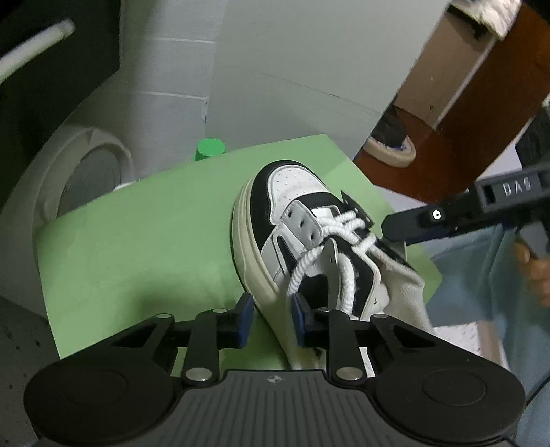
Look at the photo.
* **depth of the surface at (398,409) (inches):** 1.7
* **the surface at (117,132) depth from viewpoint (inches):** 15.6
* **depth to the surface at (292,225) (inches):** 7.6
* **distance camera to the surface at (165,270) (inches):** 8.9
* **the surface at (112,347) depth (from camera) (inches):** 2.5
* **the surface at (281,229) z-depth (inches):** 7.7
